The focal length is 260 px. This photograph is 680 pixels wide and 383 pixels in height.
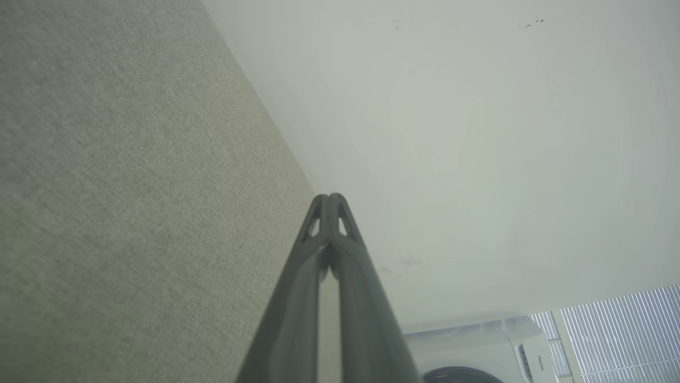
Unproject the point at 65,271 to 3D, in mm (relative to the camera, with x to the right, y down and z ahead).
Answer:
(-131, 42, 117)

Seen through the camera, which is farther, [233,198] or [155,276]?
[233,198]

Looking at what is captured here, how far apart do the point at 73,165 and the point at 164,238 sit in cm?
6.4

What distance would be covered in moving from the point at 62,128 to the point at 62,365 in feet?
0.380

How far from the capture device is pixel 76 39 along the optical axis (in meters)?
0.150

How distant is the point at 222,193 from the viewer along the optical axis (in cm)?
22.7

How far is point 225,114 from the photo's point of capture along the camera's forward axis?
0.269m

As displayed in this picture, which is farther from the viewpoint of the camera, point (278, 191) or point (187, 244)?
point (278, 191)

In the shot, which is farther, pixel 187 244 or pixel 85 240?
pixel 187 244

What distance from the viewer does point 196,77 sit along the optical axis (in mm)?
244

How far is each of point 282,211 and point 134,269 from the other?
0.171 meters

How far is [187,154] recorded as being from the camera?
0.205m

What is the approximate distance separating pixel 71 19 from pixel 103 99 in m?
0.053

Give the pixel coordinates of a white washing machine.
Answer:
(478, 351)

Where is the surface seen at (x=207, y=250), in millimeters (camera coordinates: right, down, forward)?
(-99, 51, 195)

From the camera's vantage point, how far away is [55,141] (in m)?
0.127

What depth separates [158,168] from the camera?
178 mm

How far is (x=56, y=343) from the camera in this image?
4.22 inches
